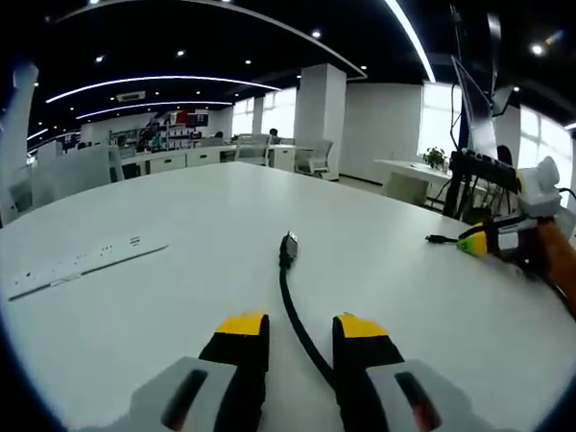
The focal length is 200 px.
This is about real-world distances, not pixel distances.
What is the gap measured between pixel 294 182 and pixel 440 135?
173.53 inches

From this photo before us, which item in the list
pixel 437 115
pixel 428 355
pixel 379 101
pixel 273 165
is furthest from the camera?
pixel 379 101

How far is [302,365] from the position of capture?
0.302ft

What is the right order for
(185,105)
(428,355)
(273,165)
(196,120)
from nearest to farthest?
(428,355), (273,165), (196,120), (185,105)

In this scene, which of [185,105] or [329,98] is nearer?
[329,98]

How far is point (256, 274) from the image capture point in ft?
0.56

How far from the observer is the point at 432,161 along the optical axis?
2.22 metres

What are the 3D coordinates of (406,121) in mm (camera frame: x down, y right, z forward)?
(-2143, 2642, 3610)

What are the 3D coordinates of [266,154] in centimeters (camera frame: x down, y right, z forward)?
(-77.8, -27.5, 245.3)

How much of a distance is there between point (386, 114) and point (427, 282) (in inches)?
196.29

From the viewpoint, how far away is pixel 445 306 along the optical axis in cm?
12.2

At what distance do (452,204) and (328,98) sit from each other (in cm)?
381.3

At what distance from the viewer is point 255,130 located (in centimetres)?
565.0

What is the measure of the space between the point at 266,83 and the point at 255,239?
6048mm

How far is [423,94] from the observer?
10.112 feet

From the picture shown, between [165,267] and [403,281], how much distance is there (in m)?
0.23

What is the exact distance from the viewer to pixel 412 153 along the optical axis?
3712mm

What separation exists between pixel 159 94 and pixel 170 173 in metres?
6.19

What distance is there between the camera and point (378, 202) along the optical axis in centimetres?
39.7

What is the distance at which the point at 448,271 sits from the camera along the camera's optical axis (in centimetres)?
16.8

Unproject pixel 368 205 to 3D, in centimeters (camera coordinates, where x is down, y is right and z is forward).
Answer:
(-2.0, 15.4, 36.7)

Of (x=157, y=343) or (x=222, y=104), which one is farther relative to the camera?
(x=222, y=104)

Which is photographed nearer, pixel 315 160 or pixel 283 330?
pixel 283 330
